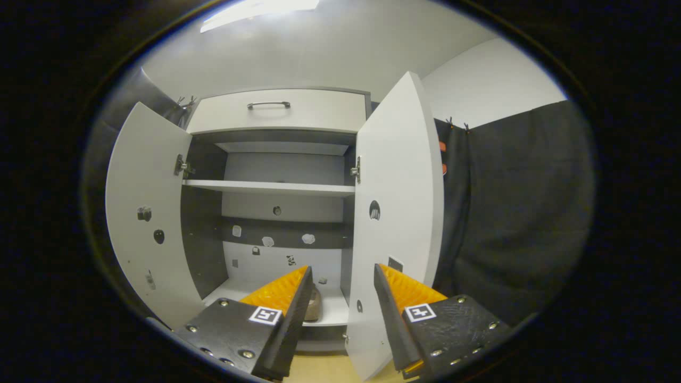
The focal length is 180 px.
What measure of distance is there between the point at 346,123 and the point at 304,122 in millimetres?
104

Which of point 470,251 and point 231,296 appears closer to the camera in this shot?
point 231,296

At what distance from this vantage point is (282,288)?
0.324ft

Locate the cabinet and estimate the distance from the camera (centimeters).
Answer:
[276, 176], 61.2 centimeters

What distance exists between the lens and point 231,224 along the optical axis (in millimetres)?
568

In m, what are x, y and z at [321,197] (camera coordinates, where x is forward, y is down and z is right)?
(0.651, 0.010, -0.076)

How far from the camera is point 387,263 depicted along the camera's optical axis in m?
0.207

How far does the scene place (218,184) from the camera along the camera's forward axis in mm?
347

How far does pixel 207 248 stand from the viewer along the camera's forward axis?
431 millimetres

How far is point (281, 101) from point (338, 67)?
5.963 ft

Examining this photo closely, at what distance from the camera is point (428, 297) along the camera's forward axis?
8.0cm

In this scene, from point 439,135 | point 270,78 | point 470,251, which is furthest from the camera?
point 270,78

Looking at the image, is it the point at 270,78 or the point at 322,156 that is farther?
the point at 270,78

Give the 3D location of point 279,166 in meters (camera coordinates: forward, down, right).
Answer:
(0.616, -0.125, -0.238)

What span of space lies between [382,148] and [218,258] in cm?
69.4

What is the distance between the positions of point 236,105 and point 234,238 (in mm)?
542

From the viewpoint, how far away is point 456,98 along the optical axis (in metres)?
1.175

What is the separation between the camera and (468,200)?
0.792 m
